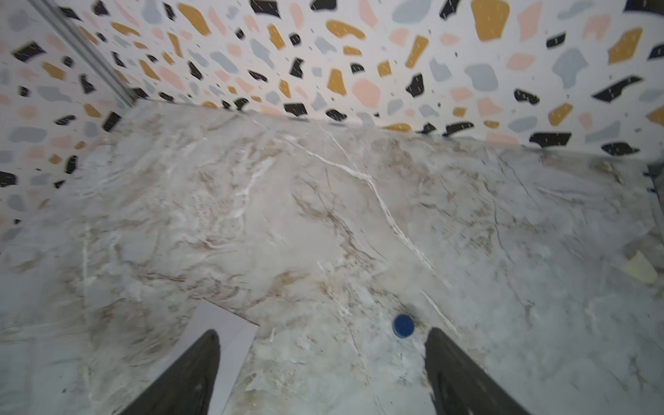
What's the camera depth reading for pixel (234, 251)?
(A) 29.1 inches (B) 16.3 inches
B
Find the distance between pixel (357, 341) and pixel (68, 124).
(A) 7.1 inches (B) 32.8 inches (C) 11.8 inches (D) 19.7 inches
B
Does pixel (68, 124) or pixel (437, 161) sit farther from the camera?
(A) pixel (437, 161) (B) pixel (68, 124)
B
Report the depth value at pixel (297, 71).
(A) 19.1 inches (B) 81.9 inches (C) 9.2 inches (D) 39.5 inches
A
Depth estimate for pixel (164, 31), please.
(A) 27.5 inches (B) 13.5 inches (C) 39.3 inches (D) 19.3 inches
D
